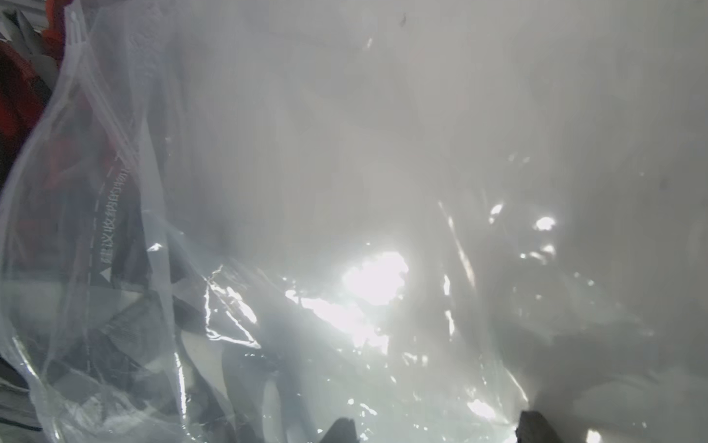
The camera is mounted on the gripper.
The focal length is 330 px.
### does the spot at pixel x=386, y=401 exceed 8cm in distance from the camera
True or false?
true

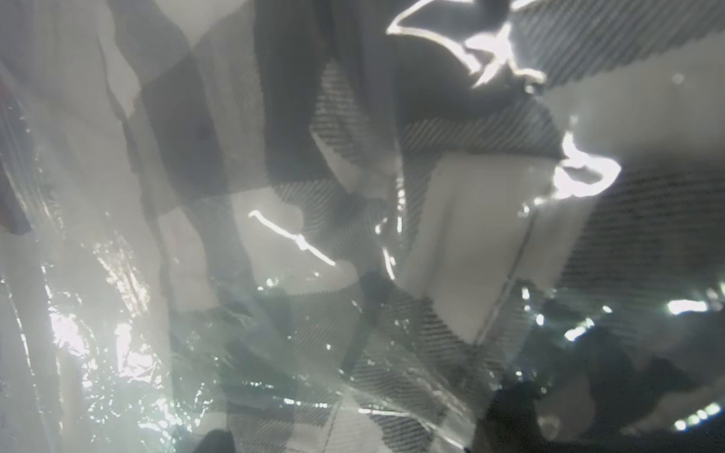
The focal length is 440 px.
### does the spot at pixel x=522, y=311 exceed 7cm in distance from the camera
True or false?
true

